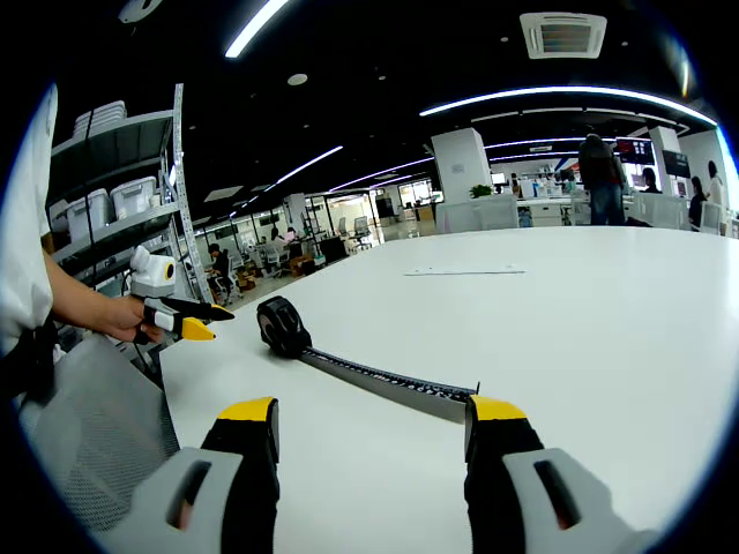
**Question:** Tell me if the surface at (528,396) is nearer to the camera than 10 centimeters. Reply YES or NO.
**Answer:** NO

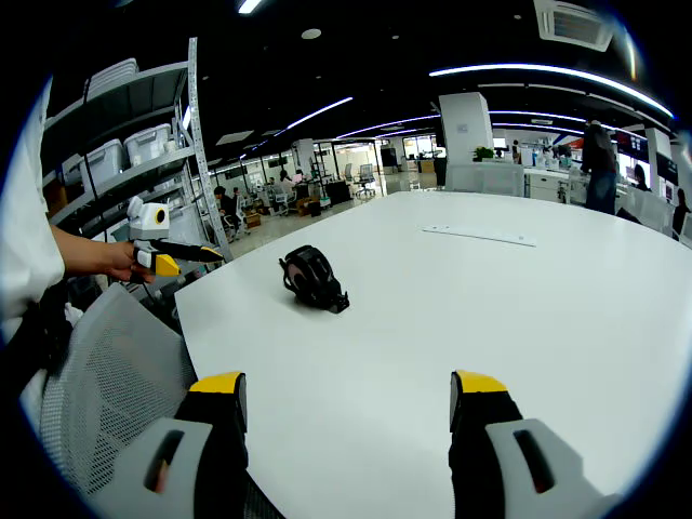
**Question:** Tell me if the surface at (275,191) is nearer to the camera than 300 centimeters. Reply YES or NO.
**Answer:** NO

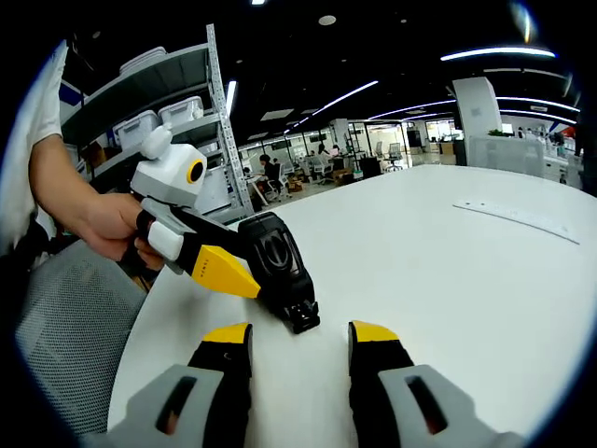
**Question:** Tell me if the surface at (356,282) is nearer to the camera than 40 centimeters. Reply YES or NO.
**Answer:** YES

